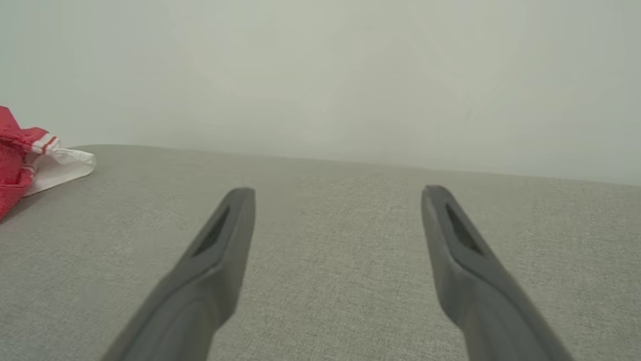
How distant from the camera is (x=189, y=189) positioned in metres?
0.440

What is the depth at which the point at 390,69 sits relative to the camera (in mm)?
534

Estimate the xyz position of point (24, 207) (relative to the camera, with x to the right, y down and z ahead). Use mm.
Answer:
(-314, 28, 464)

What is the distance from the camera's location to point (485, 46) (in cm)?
47.2

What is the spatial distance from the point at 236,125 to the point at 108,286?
39.8 cm

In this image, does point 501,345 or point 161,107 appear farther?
point 161,107

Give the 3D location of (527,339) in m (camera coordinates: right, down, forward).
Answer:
(0.034, 0.026, 0.067)

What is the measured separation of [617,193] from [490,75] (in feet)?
0.666

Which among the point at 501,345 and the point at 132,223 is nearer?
the point at 501,345

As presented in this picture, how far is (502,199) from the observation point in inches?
13.94

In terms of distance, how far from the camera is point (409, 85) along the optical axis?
1.753 feet

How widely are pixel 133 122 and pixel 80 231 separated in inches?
16.98

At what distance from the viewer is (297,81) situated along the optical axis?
0.600 meters

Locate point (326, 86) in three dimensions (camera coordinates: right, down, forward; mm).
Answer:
(9, -133, 585)

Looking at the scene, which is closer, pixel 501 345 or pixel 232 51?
pixel 501 345

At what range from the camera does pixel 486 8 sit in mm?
451

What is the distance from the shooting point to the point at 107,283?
1.073 feet

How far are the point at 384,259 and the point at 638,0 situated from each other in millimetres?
376

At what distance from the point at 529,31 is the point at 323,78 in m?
0.268

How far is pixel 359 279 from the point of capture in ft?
0.952

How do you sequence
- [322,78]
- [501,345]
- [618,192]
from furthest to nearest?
[322,78] → [618,192] → [501,345]

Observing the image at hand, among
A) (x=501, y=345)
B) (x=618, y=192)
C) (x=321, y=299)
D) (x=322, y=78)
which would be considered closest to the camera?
(x=501, y=345)

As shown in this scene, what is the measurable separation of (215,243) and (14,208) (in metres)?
0.481
